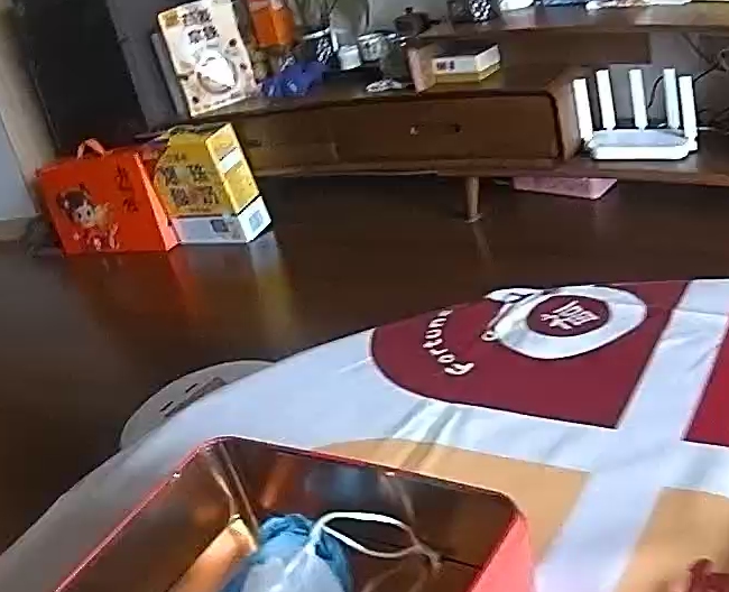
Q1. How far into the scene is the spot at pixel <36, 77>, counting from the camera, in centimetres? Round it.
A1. Its depth is about 255 centimetres.

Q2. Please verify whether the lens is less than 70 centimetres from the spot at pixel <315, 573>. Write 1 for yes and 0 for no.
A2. 1

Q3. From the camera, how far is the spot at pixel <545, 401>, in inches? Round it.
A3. That's 20 inches.

